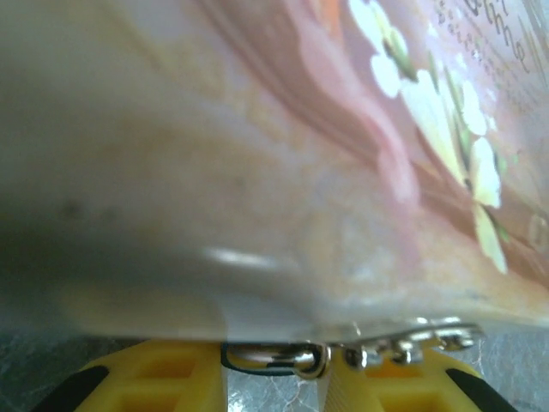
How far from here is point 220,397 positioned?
0.07 m

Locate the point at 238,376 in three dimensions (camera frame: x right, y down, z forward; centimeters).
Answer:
(-1.0, 5.5, 10.8)

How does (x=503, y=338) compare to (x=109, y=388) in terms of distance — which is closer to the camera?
(x=109, y=388)

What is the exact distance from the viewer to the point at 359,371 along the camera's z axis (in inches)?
2.56

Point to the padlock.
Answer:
(268, 355)

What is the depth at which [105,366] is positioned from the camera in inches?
2.54

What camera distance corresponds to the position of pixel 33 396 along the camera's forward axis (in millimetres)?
75

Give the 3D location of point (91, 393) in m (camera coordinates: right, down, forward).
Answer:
(-0.030, 0.032, 0.056)

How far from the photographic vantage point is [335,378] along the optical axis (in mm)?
68

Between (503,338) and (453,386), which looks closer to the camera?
(453,386)

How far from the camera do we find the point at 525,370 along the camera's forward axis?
0.27 metres

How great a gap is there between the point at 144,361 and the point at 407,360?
54mm

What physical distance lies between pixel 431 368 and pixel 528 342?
1.009ft

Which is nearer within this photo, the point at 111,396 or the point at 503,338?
the point at 111,396

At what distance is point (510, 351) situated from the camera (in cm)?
26.0

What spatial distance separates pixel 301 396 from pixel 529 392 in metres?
0.25

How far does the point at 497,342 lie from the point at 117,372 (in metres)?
0.28

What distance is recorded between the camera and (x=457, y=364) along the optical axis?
0.07 metres
